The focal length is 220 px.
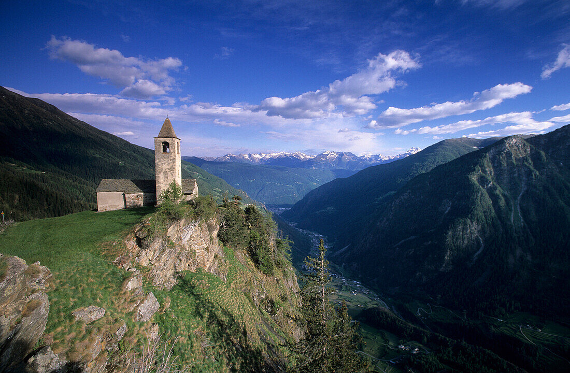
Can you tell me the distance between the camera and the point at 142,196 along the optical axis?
30000mm

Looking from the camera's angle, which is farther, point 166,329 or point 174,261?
point 174,261

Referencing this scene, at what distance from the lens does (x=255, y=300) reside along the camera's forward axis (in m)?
30.0

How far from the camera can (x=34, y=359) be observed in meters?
9.35

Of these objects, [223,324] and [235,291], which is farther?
[235,291]

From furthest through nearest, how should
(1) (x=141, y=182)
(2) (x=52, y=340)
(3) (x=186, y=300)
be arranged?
(1) (x=141, y=182)
(3) (x=186, y=300)
(2) (x=52, y=340)

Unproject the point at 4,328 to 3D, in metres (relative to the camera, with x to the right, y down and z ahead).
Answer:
(-11.97, 6.05, 9.48)

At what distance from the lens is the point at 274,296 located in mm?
35031

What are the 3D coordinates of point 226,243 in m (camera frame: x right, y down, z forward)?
(-8.49, 8.27, 32.31)

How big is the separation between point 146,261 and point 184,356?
783 centimetres

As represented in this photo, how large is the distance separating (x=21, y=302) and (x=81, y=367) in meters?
4.25

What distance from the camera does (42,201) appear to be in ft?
254

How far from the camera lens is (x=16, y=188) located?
2943 inches

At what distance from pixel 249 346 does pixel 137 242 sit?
1440cm

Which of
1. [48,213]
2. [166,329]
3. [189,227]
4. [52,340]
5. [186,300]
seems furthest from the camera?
[48,213]

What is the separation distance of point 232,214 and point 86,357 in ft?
74.5

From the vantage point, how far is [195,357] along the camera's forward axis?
16266 mm

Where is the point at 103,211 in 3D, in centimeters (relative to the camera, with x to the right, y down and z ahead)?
(-2309, 320, 2820)

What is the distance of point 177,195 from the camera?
24.7 m

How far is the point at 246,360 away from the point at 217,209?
18.0 meters

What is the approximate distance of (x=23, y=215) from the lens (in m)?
68.3

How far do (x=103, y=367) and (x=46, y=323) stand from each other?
3.62 meters

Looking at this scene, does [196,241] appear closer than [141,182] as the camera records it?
Yes
